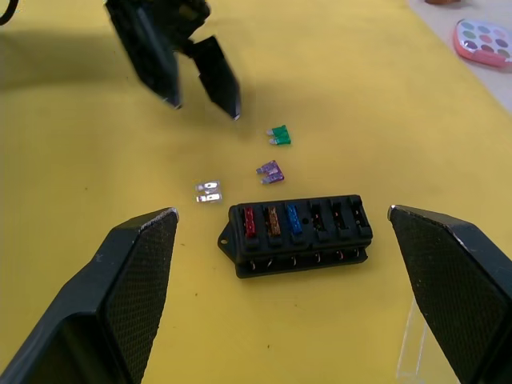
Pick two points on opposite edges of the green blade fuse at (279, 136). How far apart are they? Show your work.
Physical size ~ 1.6 cm
Endpoints: (269, 140), (288, 133)
Apparent size = sqrt((288 - 269)**2 + (140 - 133)**2) = 20 px
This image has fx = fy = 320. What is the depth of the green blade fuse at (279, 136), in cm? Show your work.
Depth = focal length * physical size / apparent size = 320 * 1.6 / 20 = 25.6 cm
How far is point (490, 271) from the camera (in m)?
0.06
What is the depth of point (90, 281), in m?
0.06
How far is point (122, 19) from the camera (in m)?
0.20
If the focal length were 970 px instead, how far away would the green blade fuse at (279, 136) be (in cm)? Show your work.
Depth = focal length * physical size / apparent size = 970 * 1.6 / 20 = 77.6 cm
